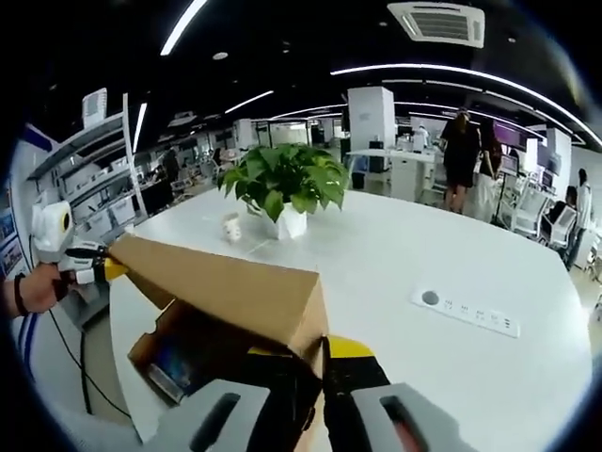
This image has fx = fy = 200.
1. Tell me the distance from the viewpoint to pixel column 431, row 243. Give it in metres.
I'd estimate 0.542 metres.
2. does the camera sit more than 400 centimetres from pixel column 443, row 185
No.
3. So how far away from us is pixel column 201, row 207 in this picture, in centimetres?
108.4 centimetres from the camera.
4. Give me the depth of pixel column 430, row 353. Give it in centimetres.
Depth: 25.5 centimetres.
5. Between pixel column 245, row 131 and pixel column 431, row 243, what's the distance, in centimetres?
Roughly 638.1 centimetres.
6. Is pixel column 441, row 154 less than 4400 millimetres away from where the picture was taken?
Yes.
